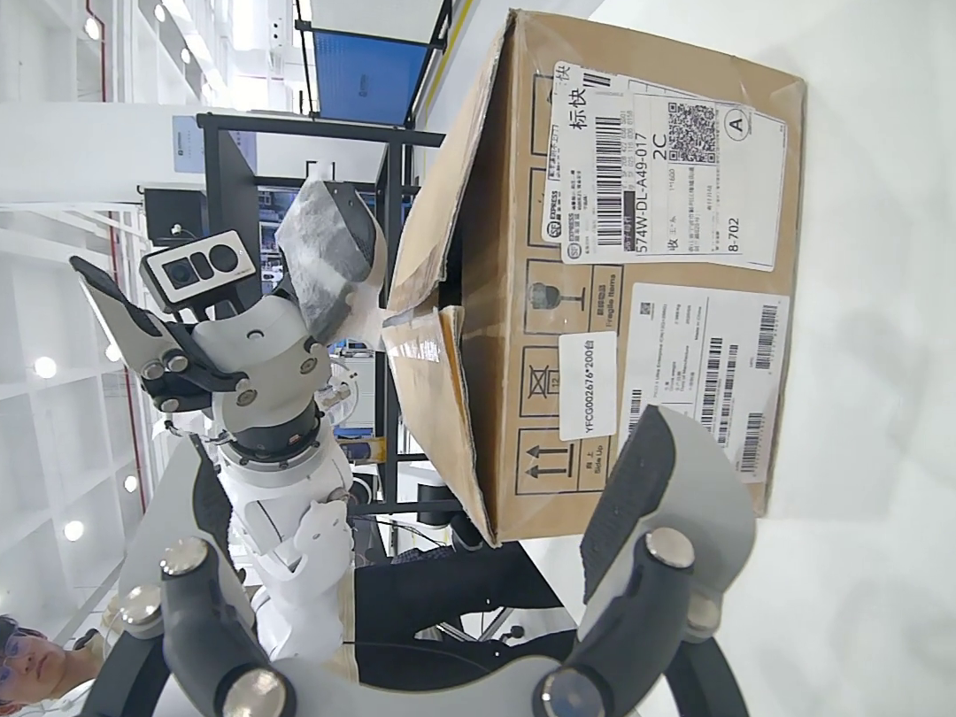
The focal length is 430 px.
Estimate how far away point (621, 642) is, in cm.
6.3
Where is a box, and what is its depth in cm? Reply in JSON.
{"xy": [659, 217], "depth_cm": 19.8}
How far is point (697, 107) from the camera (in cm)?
19.4
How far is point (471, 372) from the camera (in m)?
0.241
